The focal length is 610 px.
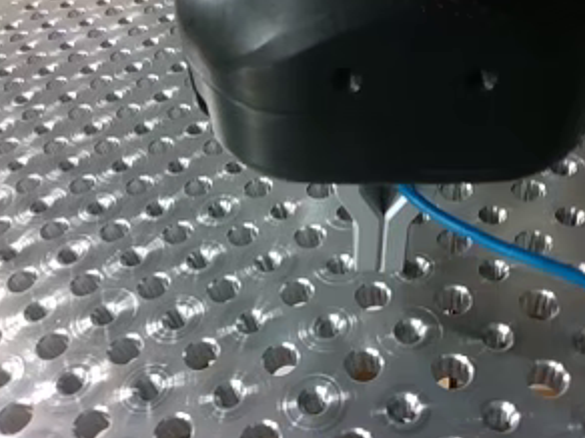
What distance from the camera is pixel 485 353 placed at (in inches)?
5.42

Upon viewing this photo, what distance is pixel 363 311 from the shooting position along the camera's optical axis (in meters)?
0.15

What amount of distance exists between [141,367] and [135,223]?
5.3 cm

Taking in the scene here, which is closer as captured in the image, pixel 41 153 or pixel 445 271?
pixel 445 271

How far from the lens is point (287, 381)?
142 millimetres

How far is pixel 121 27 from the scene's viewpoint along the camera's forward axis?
0.933ft

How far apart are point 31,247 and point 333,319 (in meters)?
0.10

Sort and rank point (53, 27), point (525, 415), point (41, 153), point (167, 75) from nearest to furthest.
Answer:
point (525, 415)
point (41, 153)
point (167, 75)
point (53, 27)

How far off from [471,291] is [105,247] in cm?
10.7

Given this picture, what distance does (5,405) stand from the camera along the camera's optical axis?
152 mm

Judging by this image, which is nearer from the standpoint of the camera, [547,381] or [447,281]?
[547,381]

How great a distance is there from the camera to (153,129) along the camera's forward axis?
0.23 m

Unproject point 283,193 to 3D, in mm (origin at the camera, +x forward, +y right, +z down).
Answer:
(187, -3, -8)

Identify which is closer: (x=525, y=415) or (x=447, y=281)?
(x=525, y=415)

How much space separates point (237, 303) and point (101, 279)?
43mm

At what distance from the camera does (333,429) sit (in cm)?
13.2

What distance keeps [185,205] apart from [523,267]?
0.10m

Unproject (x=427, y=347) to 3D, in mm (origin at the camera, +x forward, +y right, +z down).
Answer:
(142, 32, 30)

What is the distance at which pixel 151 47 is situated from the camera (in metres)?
0.27

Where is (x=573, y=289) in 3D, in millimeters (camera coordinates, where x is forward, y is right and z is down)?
(145, 69, 17)

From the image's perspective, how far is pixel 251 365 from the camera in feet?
0.48

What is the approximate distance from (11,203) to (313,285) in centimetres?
11.0

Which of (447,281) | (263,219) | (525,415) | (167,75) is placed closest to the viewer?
(525,415)
